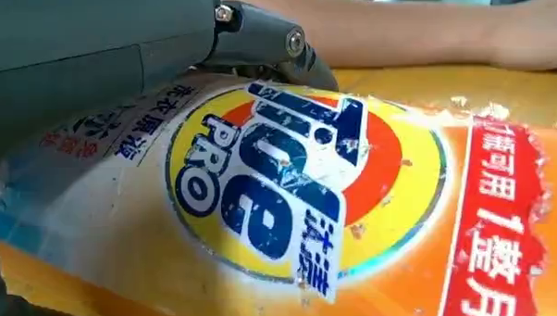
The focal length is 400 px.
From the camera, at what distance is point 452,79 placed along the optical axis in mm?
311

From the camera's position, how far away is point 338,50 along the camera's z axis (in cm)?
33.1

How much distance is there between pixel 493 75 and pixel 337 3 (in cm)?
13.6

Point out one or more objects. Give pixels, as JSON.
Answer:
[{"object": "labelled bottle", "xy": [384, 231]}]

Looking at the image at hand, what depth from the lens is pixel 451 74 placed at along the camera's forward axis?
317 millimetres

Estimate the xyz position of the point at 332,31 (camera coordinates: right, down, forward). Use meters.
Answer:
(0.045, -0.105, 0.328)

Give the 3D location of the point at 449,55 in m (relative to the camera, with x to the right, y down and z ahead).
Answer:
(0.138, -0.083, 0.322)

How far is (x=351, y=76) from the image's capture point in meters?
0.334

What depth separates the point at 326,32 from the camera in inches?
12.92

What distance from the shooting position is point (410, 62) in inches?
13.10

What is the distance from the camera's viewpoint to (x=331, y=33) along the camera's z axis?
12.91 inches

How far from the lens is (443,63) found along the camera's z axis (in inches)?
13.01
